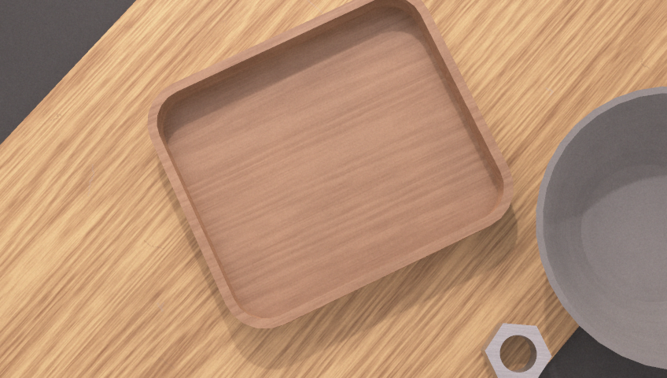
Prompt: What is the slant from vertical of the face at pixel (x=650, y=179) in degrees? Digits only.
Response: 88

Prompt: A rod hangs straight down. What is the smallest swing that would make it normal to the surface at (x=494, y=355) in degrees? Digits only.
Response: 0

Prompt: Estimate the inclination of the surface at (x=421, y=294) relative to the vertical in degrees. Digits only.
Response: 90

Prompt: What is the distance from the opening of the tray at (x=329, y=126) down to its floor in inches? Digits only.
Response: 0.6

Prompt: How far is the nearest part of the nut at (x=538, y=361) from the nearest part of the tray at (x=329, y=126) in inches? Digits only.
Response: 1.6

